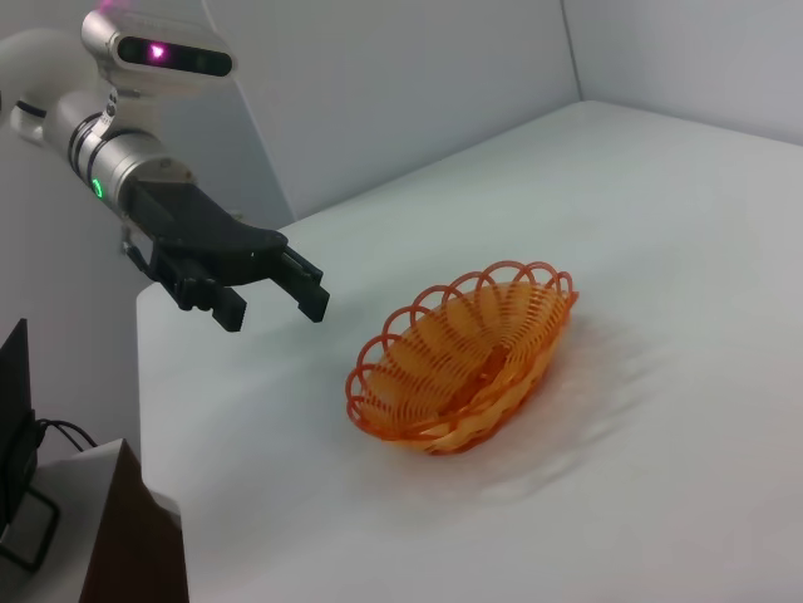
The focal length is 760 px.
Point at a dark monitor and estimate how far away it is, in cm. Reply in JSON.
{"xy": [18, 423], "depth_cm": 87.6}
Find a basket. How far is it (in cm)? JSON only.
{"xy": [436, 386], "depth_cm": 51.0}
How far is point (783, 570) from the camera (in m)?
0.323
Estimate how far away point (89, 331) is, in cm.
124.4
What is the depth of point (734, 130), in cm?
73.5
